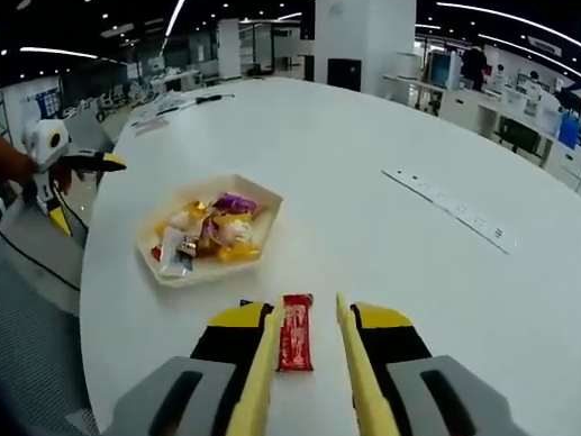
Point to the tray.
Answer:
(226, 265)

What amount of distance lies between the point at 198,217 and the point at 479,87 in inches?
177.37

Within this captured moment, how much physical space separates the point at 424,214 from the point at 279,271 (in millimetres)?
246

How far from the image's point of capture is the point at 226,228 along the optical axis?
0.975 ft

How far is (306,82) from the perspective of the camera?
139.1 cm

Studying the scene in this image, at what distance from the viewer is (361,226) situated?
1.078 ft

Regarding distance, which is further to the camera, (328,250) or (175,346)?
(328,250)

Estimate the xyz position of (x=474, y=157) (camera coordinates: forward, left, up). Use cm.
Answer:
(50.3, -51.3, 16.2)

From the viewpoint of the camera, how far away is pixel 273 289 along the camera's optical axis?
10.18 inches

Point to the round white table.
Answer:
[428, 269]

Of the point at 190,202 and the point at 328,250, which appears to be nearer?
the point at 328,250

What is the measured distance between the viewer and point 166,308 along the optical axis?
0.237m

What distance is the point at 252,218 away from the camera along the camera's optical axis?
336 mm

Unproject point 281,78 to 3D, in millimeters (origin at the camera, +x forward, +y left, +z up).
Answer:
(1643, 92, 1096)

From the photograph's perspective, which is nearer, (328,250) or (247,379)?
(247,379)

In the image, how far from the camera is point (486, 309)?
0.197 m

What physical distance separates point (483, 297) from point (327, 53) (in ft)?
11.294

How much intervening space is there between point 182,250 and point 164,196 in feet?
0.636

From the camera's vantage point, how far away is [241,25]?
4.790m
